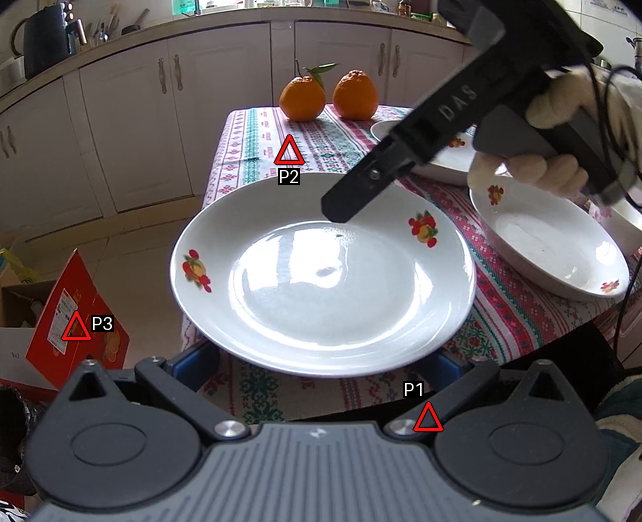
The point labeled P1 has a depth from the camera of six centimetres.
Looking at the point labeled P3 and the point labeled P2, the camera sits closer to the point labeled P2.
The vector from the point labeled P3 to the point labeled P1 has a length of seventy-five centimetres.
